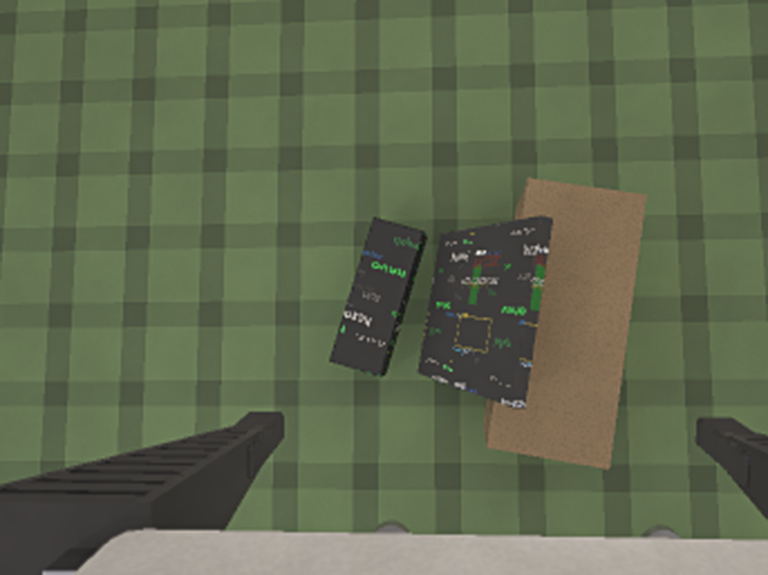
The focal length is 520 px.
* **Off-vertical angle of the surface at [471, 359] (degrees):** 31
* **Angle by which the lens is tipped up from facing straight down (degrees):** 10
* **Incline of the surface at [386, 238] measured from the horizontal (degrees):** 0
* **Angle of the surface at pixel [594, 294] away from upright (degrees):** 90
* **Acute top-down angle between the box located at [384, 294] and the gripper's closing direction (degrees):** 74
